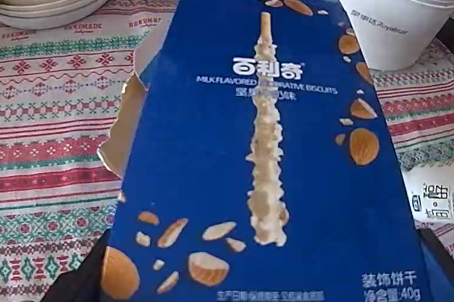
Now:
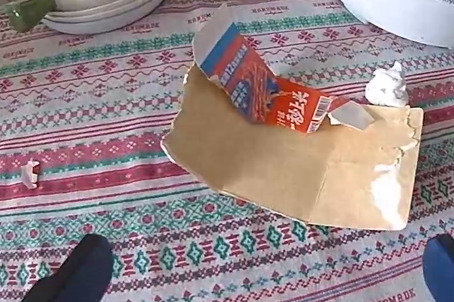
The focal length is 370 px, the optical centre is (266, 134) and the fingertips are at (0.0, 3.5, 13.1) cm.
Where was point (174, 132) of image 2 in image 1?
[111, 140]
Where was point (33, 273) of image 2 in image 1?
out of view
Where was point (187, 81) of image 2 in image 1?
[126, 90]
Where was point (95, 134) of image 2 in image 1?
[33, 134]
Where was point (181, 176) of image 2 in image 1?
[114, 182]
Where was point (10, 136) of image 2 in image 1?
out of view
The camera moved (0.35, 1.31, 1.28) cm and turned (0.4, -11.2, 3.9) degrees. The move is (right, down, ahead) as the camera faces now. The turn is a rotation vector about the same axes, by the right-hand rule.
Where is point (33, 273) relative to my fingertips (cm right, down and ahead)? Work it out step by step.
Same point in image 1: out of view, so can't triangulate
Depth by eye ≈ 20.1 cm
Right of the camera ≈ -15.8 cm
Down from the camera ≈ 9.5 cm
From the fingertips = (right, down, depth) - fingertips = (-15.8, 9.5, 20.1) - (0.0, 3.5, 13.1) = (-15.8, 6.0, 7.0) cm
Is that point where the fingertips would close? no
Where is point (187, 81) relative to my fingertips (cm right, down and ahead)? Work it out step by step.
Same point in image 1: (126, 90)
Lens distortion: small
Without the rotation = (126, 90) rotated by (-0.4, 11.2, -3.9) degrees = (202, 102)
Disparity in y = 102 - 81 = 21 px
Pixels from centre = 102 - 134 = -32 px
Depth = (focal length · move down - pixels from centre · move ahead) / disparity = (370 · 1.31 - (-32) · 1.28) / 21 = (484.7 - (-40.96)) / 21 = 525.66 / 21 = 25.0 cm
Right of the camera ≈ -5.5 cm
Down from the camera ≈ -3.7 cm
From the fingertips = (right, down, depth) - fingertips = (-5.5, -3.7, 25.0) - (0.0, 3.5, 13.1) = (-5.5, -7.2, 11.9) cm
Is that point where the fingertips would close? no
